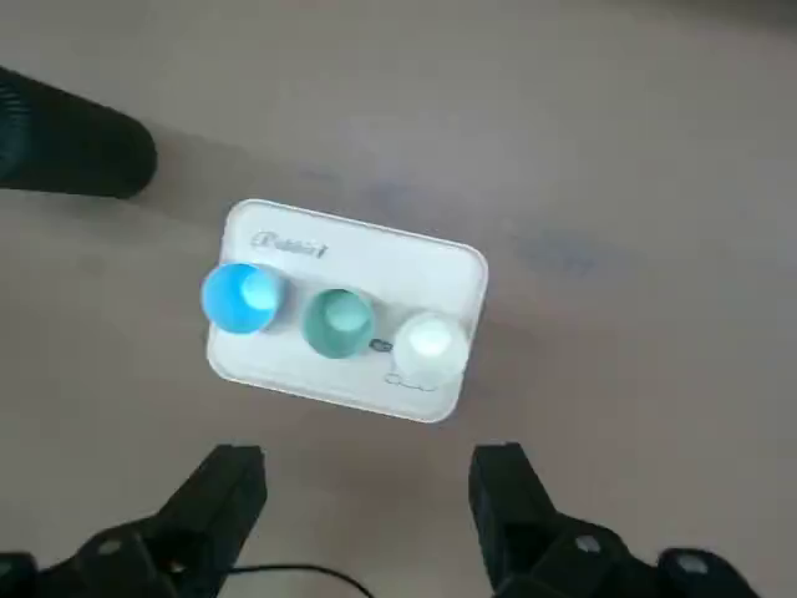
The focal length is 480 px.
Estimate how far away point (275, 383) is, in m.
0.592
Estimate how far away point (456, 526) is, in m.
0.621
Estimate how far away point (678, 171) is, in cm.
54.3
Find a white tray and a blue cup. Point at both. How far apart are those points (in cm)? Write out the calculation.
White tray: at (363, 256), depth: about 56.5 cm
Blue cup: at (243, 298), depth: about 56.2 cm
Offset across the image: about 14.8 cm
Depth offset = 56.5 - 56.2 = 0.3 cm
Distance = sqrt(offset across the image^2 + depth offset^2) = sqrt(14.8^2 + 0.3^2) = 14.8 cm
